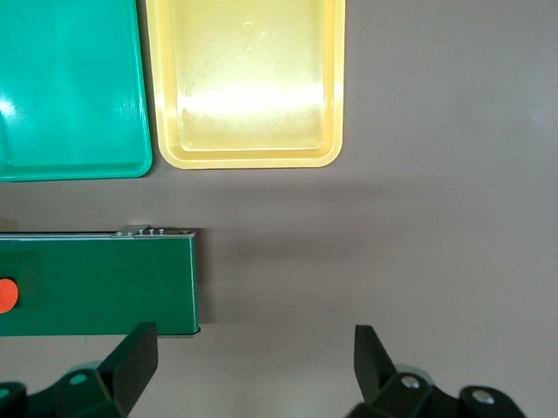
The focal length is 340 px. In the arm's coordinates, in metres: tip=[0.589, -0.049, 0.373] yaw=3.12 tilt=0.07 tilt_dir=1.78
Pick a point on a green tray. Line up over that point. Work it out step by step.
Green tray: pixel (84, 283)
Spot straight below the gripper: (268, 206)
Gap right in the image ≈ -0.265 m
Gap up in the image ≈ -0.098 m
Image right, in the arm's axes = (cos(yaw), sin(yaw)) = (cos(3.12), sin(3.12)) = (-1.000, 0.022)
Image up, in the arm's axes = (-sin(yaw), cos(yaw)) = (-0.022, -1.000)
Move = gap right × image right + gap up × image up = -0.265 × (-1.000, 0.022) + (-0.098) × (-0.022, -1.000) = (0.267, 0.092) m
New position = tip + move = (0.589, -0.049) + (0.267, 0.092) = (0.856, 0.043) m
Distance to move = √(0.267² + 0.092²) = 0.282 m
Lined up already (within 0.02 m)? 0.282 ≥ 0.02, so no
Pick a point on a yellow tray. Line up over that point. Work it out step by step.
Yellow tray: pixel (248, 70)
Spot straight below the gripper: (268, 206)
Gap right in the image ≈ -0.025 m
Gap up in the image ≈ 0.200 m
Image right, in the arm's axes = (cos(yaw), sin(yaw)) = (cos(3.12), sin(3.12)) = (-1.000, 0.022)
Image up, in the arm's axes = (-sin(yaw), cos(yaw)) = (-0.022, -1.000)
Move = gap right × image right + gap up × image up = -0.025 × (-1.000, 0.022) + 0.200 × (-0.022, -1.000) = (0.021, -0.201) m
New position = tip + move = (0.589, -0.049) + (0.021, -0.201) = (0.610, -0.250) m
Distance to move = √(0.021² + (-0.201)²) = 0.202 m
Lined up already (within 0.02 m)? 0.202 ≥ 0.02, so no
